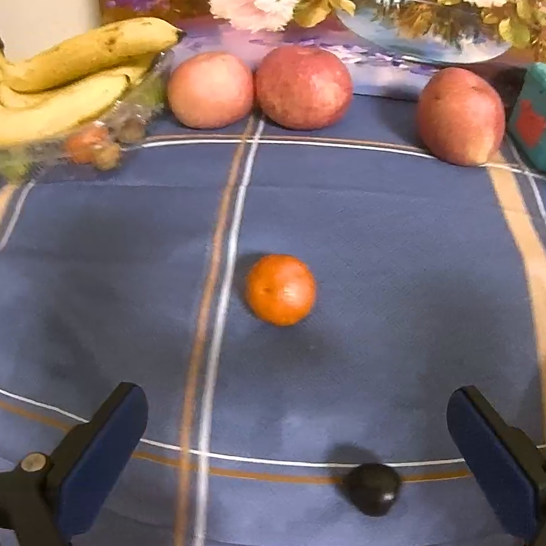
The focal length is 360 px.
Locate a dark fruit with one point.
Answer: x=372, y=489
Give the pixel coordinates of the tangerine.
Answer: x=280, y=288
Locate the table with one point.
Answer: x=405, y=242
